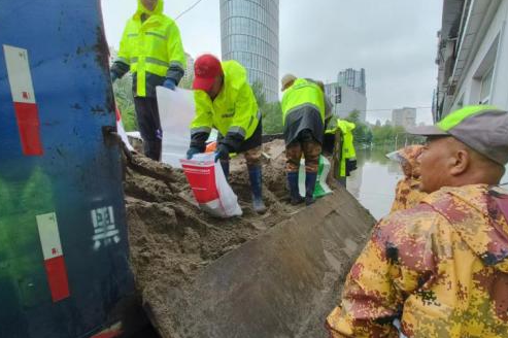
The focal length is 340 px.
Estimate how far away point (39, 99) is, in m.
1.011
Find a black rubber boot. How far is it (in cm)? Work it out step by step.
Pixel: (257, 188)
Endpoints: (254, 166), (260, 213)
Size in pixels = √((260 − 254)² + (213 − 166)²) = 47 px
Actual size ≈ 36.3 cm
Distance = focal length × actual size / size in pixels = 340 × 36.3 / 47 = 262.6 cm
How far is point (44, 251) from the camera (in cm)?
104.3
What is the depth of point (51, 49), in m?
1.022
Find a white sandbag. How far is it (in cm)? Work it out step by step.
Pixel: (175, 123)
Endpoints: (175, 167), (176, 88)
Size in pixels = √((176 − 175)² + (167 − 88)²) = 79 px
Actual size ≈ 63.7 cm
Distance = focal length × actual size / size in pixels = 340 × 63.7 / 79 = 274.2 cm
